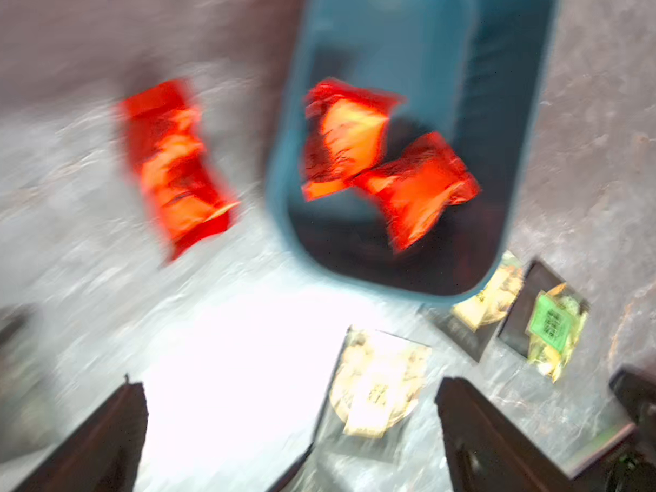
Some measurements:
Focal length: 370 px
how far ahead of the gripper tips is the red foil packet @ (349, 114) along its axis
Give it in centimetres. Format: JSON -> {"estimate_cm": 14.2}
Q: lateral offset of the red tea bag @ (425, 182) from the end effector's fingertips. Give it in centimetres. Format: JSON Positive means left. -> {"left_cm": -8.5}
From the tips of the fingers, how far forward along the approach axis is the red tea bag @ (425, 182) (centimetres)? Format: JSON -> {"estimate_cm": 15.0}
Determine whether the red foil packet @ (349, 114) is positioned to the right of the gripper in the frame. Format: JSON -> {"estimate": true}
